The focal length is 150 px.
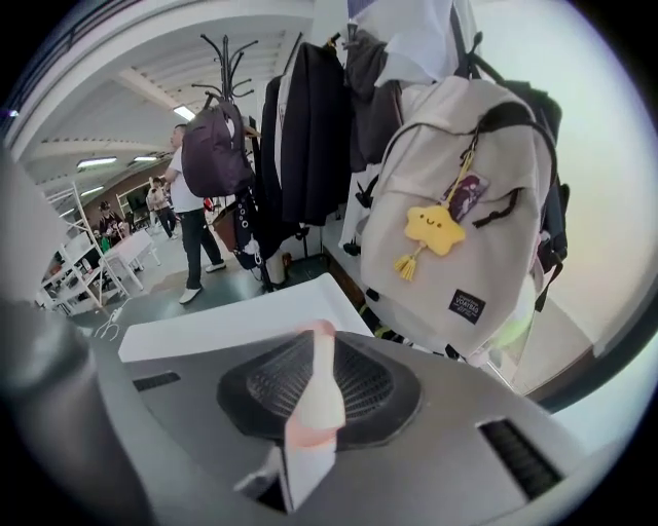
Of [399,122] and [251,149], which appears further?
[251,149]

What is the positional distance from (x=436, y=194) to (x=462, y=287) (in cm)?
13.8

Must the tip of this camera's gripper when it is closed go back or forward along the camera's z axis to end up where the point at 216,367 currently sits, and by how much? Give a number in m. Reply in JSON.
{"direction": "back", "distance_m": 0.054}

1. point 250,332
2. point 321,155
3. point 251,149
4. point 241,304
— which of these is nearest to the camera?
point 250,332

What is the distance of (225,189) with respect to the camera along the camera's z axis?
0.561 metres

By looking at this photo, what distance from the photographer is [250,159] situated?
0.699m

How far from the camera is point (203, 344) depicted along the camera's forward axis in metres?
0.164

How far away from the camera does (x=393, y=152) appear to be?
0.215 meters

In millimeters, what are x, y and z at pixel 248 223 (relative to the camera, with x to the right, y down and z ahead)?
(-439, -196, 812)

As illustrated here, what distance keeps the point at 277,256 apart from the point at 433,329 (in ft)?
3.935

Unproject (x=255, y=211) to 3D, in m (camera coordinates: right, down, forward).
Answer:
(-0.405, -0.270, 0.825)

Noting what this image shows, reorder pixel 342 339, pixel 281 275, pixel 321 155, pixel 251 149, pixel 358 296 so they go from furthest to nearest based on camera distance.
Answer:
pixel 281 275, pixel 358 296, pixel 251 149, pixel 321 155, pixel 342 339

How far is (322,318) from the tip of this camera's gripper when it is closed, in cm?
8.9

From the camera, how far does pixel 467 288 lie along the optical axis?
0.492 ft

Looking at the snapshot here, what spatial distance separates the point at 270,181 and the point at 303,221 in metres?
0.305

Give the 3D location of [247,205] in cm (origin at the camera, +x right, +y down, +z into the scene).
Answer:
(-43.3, -28.7, 77.6)

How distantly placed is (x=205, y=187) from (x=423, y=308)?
2.822ft

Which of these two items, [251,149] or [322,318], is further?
[251,149]

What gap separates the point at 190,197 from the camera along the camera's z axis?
104.2 cm

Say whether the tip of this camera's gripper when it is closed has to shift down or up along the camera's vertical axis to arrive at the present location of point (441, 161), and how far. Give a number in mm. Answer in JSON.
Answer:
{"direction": "up", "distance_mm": 203}

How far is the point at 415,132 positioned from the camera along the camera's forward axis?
183mm

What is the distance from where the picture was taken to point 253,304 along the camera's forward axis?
0.222 meters

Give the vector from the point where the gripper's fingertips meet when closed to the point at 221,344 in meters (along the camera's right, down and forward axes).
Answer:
(-0.132, 0.062, 0.061)

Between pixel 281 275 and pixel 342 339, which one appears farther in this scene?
pixel 281 275

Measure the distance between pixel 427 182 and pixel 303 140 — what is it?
1.324ft

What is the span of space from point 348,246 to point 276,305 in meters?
0.223

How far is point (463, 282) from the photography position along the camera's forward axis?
156 millimetres
